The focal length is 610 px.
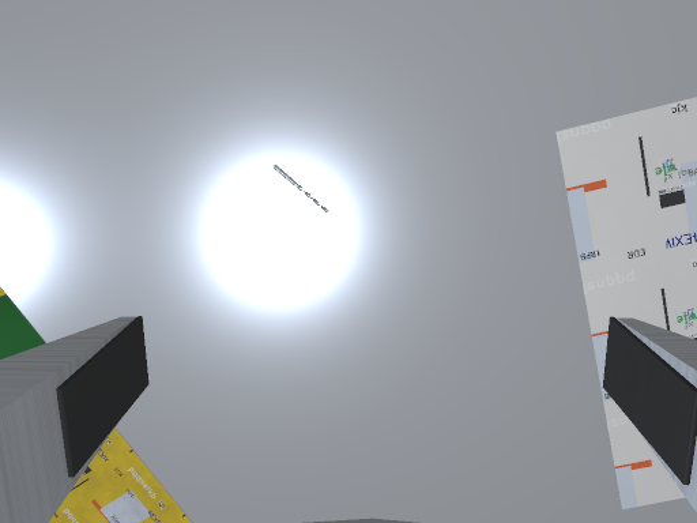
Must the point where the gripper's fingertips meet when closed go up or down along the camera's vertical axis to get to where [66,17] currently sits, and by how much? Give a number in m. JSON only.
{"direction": "up", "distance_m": 0.186}

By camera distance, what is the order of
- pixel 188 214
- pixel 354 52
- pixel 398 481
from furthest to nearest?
pixel 398 481 → pixel 188 214 → pixel 354 52

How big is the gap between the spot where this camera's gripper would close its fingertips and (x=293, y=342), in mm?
325

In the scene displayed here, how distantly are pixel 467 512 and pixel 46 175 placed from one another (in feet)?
1.337

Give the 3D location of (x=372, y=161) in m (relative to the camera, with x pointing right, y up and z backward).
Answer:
(0.017, 0.070, -0.423)

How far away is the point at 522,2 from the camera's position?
0.398m

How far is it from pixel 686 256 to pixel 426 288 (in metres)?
0.184

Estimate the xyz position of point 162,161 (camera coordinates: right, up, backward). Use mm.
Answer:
(-132, 71, -429)

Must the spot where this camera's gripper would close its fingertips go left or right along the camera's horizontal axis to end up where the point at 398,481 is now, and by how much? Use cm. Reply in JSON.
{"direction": "right", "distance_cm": 3.4}

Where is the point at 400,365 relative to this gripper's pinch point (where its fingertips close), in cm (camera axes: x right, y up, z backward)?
(3.4, -5.8, -32.0)

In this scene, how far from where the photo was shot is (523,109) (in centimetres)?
41.2

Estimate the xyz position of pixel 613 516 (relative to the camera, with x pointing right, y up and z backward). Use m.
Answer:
(0.207, -0.200, -0.474)

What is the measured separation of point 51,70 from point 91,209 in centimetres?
9.8

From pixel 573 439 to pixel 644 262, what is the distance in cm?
14.4

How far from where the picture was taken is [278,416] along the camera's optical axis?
1.532ft

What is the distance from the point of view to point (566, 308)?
0.440 m

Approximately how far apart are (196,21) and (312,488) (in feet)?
1.169

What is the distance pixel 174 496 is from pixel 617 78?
45.3cm

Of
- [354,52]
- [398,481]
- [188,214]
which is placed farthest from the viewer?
[398,481]

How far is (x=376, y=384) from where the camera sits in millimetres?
458

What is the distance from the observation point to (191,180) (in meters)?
0.431

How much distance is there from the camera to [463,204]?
0.427 metres

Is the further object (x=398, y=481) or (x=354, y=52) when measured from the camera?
(x=398, y=481)

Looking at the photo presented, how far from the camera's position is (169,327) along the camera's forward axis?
17.91 inches

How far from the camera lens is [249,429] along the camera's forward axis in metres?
0.470

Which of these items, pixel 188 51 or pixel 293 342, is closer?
pixel 188 51
